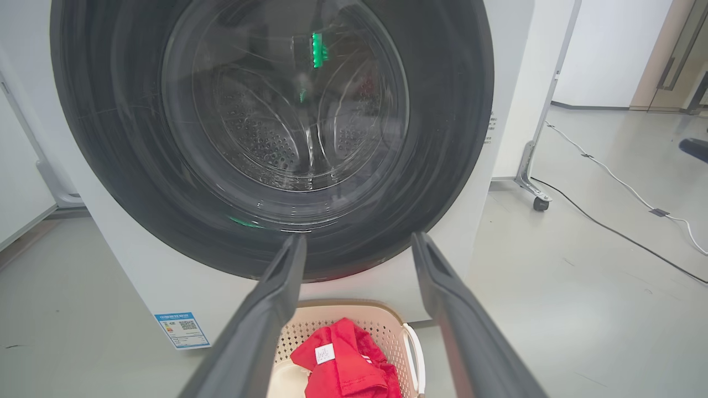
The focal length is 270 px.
### Which of these two is further from the camera: the point at (x=546, y=304), the point at (x=213, y=101)?
point at (x=546, y=304)

### Estimate the camera's range to the point at (x=616, y=310). Use mm. Number only.
645

### Checking: how far is the point at (x=616, y=310) from the point at (x=546, y=304)? Use mm. Number only.
171

### Where along the depth axis is the point at (x=520, y=172), counting from the camera? Use mm. Number only.
1119

### Quick one: depth of the point at (x=569, y=262)? Use mm. Number only.
794

### distance from camera to the point at (x=62, y=47)? Use mm. Number only.
232

### Along the viewing direction, how far away is the point at (x=614, y=89)? Use mm. Number only.
2618

### Could you tell me how far apart the point at (x=520, y=172) and the point at (x=62, y=47) really are? Use mm. Number only.
1304

